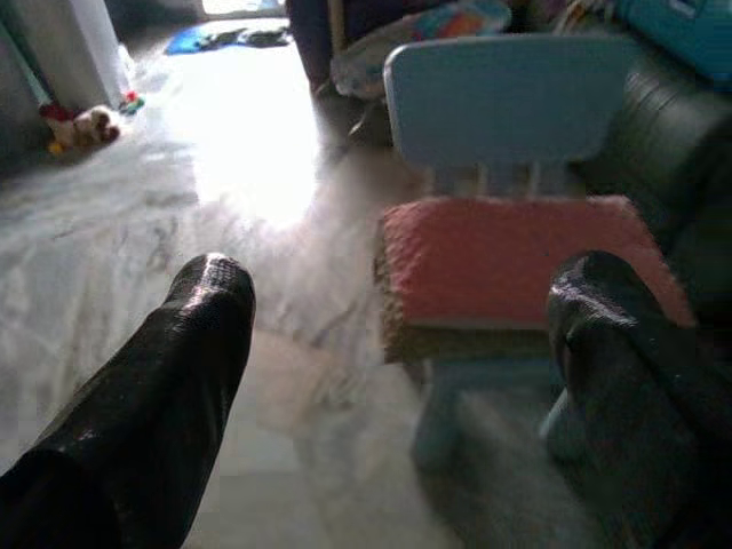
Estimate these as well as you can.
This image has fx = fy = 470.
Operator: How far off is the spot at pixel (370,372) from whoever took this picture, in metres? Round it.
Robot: 0.99 metres
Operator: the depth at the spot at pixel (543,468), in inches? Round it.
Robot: 34 inches
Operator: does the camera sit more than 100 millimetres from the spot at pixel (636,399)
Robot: nope
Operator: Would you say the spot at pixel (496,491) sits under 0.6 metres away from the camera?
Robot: nope
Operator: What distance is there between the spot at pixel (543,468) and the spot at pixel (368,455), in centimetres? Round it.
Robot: 32 centimetres
